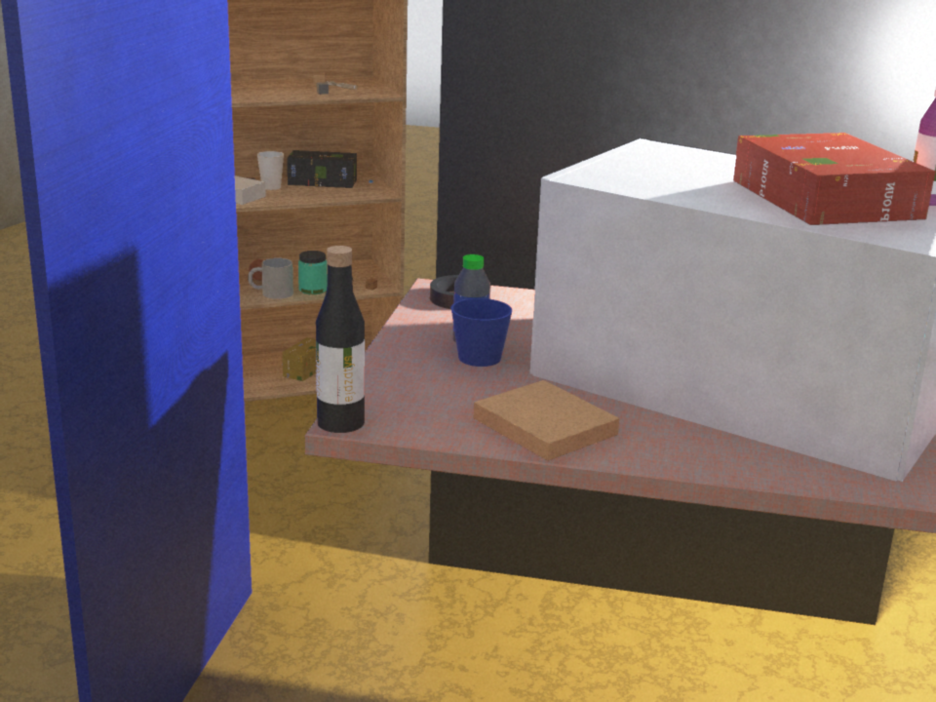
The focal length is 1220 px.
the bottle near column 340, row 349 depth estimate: 1.48 m.
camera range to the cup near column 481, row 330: 1.70 m.
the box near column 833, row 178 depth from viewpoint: 1.43 m.
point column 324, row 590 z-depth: 2.42 m.
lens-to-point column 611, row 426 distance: 1.53 m.
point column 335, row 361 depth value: 1.49 m.
